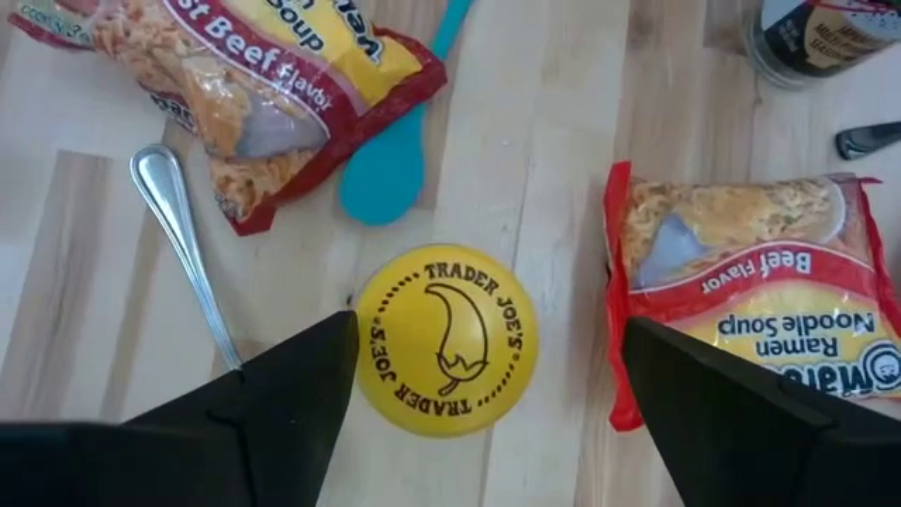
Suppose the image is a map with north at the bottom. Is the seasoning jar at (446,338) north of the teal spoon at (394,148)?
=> Yes.
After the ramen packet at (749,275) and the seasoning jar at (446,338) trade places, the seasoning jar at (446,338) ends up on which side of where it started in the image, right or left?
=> Right.
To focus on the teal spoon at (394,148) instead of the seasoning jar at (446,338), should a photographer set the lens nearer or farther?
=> Farther.
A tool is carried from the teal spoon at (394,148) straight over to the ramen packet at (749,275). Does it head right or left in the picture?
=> Right.
